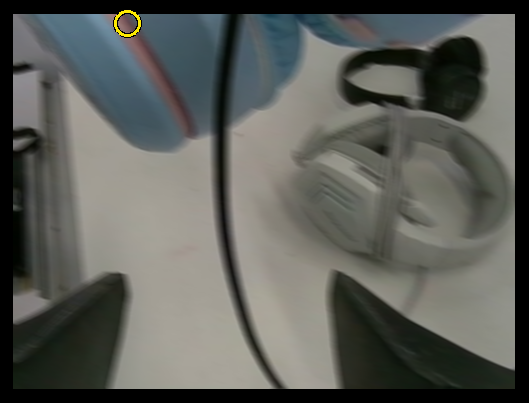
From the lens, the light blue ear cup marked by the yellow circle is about 10.5 cm away.
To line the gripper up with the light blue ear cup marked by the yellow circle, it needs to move 1.9 cm to the left.
